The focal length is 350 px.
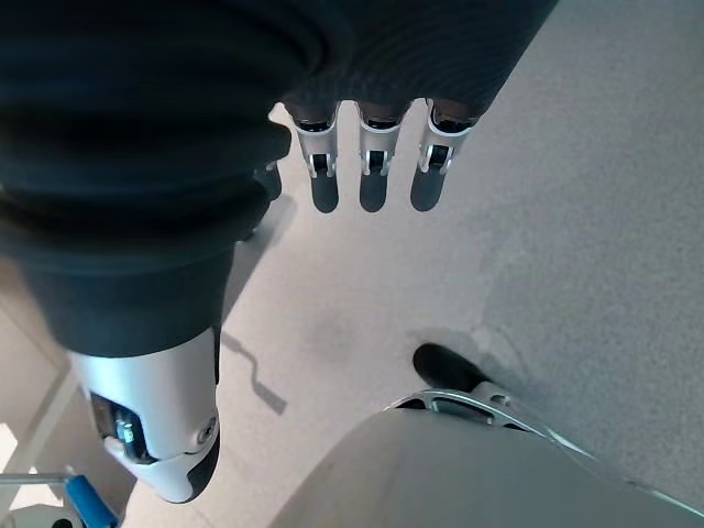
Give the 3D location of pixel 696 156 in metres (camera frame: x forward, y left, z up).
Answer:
(0.537, -0.567, 0.194)

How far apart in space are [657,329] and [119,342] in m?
0.668

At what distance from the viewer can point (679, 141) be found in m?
0.550

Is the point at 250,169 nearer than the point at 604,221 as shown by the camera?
Yes

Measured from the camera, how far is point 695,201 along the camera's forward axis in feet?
1.718

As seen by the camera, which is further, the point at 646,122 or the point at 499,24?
the point at 646,122

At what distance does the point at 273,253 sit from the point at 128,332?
0.673m

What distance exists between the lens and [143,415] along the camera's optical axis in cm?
10.3

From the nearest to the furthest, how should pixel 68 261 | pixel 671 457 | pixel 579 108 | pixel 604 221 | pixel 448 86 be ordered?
pixel 68 261, pixel 448 86, pixel 671 457, pixel 604 221, pixel 579 108

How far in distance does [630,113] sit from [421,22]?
74.2 centimetres

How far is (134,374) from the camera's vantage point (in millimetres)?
94

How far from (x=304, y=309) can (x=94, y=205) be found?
2.086 feet

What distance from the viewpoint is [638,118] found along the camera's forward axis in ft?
1.896

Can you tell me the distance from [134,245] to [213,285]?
26 millimetres

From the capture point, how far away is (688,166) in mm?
537

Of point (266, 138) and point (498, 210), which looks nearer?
point (266, 138)

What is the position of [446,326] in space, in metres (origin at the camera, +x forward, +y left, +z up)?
(0.598, -0.190, -0.079)

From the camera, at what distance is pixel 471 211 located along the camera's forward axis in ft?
2.072

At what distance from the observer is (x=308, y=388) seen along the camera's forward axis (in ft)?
2.158

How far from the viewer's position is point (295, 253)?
73.0 cm

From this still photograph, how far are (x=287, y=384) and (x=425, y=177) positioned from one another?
1.886 ft

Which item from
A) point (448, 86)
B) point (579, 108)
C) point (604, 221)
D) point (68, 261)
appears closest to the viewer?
point (68, 261)

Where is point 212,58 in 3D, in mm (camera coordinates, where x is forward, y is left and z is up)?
(54, 19, 34)
